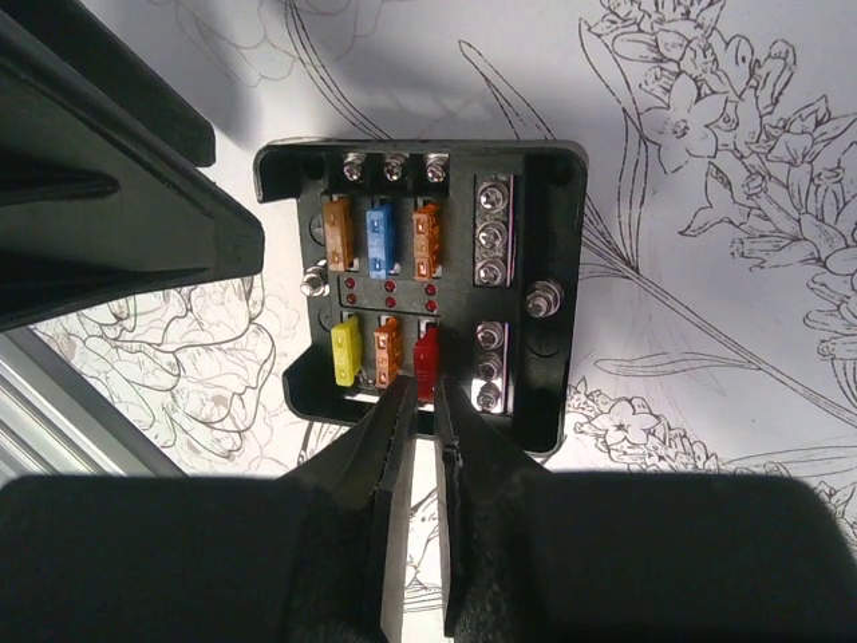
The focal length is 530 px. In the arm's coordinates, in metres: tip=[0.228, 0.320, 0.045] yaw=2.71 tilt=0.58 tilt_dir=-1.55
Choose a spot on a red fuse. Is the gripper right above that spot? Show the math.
Red fuse: at (426, 359)
Spot straight below the gripper: (417, 380)
Error right in the picture ≈ 0.003 m
Error up in the picture ≈ 0.008 m
Picture right, in the arm's axes = (cos(yaw), sin(yaw)) = (cos(2.71), sin(2.71)) = (-0.908, 0.418)
Picture up, in the arm's axes = (-sin(yaw), cos(yaw)) = (-0.418, -0.908)
Move = error right × picture right + error up × picture up = 0.003 × (-0.908, 0.418) + 0.008 × (-0.418, -0.908) = (-0.006, -0.006) m
Target = tip + move = (0.228, 0.320) + (-0.006, -0.006) = (0.222, 0.314) m
Length of the move = √((-0.006)² + (-0.006)²) = 0.008 m
Lined up (within 0.02 m)? 0.008 < 0.02, so yes
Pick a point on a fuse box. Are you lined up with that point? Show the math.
Fuse box: at (536, 201)
Spot straight below the gripper: (417, 380)
Error right in the picture ≈ 0.029 m
Error up in the picture ≈ 0.051 m
Picture right, in the arm's axes = (cos(yaw), sin(yaw)) = (cos(2.71), sin(2.71)) = (-0.908, 0.418)
Picture up, in the arm's axes = (-sin(yaw), cos(yaw)) = (-0.418, -0.908)
Move = error right × picture right + error up × picture up = 0.029 × (-0.908, 0.418) + 0.051 × (-0.418, -0.908) = (-0.048, -0.034) m
Target = tip + move = (0.228, 0.320) + (-0.048, -0.034) = (0.180, 0.286) m
Length of the move = √((-0.048)² + (-0.034)²) = 0.059 m
Lined up (within 0.02 m)? 0.059 ≥ 0.02, so no
